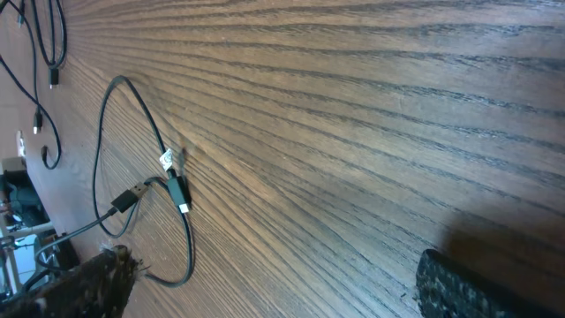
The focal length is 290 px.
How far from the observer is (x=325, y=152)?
5.09 inches

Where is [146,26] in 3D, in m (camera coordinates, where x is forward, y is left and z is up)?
(0.224, 0.105, 0.104)

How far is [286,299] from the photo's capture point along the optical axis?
160mm

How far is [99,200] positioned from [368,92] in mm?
388

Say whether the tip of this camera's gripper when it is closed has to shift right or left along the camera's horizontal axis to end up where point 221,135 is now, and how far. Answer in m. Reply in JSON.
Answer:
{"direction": "left", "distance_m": 0.036}

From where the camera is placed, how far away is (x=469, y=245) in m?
0.096

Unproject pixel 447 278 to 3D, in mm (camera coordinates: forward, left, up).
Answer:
(80, -47, -34)

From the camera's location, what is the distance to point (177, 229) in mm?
236

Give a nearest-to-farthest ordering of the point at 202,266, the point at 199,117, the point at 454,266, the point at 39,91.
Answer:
the point at 454,266 < the point at 199,117 < the point at 202,266 < the point at 39,91

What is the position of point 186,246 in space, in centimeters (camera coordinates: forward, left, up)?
(23.1, 7.5, -7.2)

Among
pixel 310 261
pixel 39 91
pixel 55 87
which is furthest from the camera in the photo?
pixel 39 91

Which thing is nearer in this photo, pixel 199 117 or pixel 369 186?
pixel 369 186

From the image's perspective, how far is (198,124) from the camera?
19.4 cm

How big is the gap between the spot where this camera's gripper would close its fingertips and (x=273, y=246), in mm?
68

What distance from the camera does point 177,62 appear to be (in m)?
0.201

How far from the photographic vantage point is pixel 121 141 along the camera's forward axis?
29.3cm

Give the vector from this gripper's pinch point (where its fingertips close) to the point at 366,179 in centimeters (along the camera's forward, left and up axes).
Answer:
(2.3, -3.6, 2.6)

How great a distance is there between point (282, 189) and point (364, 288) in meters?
0.060

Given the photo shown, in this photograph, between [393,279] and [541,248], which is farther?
[393,279]

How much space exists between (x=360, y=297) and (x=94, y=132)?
0.359 m

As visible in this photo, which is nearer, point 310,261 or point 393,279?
point 393,279

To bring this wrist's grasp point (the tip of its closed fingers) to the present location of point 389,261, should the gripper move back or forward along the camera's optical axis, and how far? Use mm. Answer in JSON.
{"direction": "forward", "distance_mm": 21}

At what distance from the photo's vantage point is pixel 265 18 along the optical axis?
0.466 ft

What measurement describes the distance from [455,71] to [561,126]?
31mm

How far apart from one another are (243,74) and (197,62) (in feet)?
0.150

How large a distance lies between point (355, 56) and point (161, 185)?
193 millimetres

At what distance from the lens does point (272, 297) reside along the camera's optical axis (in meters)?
0.168
